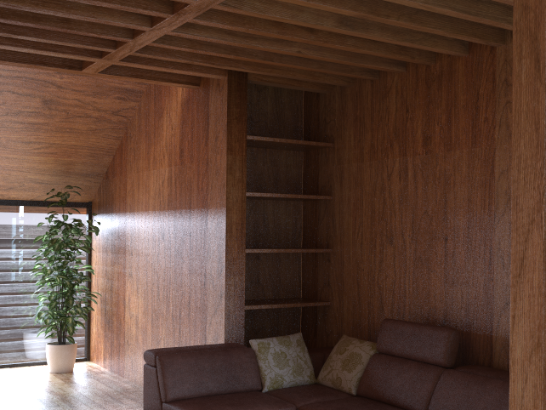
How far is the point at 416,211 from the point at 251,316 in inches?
62.9

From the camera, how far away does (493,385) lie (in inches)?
141

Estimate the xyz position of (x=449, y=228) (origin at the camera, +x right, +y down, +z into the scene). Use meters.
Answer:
(1.03, 0.14, 4.32)

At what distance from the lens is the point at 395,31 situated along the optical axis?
398 centimetres

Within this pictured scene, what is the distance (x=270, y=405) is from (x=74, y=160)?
3608 millimetres

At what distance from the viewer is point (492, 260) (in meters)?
4.01

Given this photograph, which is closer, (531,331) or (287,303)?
(531,331)

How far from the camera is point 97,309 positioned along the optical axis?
24.1 feet

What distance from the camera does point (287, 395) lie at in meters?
4.41

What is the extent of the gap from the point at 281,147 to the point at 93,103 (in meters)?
1.78

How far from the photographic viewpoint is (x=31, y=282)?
24.0 ft

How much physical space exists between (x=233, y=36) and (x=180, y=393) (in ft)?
6.62

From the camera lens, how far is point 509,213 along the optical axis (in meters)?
3.92

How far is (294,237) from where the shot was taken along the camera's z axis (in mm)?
5719

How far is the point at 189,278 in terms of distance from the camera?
18.0 ft

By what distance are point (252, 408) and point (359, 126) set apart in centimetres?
207

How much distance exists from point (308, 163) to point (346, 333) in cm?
133

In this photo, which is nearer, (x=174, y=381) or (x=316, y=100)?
(x=174, y=381)

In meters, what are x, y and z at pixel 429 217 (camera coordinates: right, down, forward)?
(0.94, 0.07, 4.48)

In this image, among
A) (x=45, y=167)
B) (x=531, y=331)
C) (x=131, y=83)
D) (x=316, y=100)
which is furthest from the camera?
(x=45, y=167)

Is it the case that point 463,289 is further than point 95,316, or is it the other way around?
point 95,316

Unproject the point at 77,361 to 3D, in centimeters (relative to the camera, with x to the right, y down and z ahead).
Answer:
(-189, 153, 748)

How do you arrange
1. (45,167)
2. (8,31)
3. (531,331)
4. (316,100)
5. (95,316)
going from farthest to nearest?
(95,316) > (45,167) > (316,100) > (8,31) > (531,331)
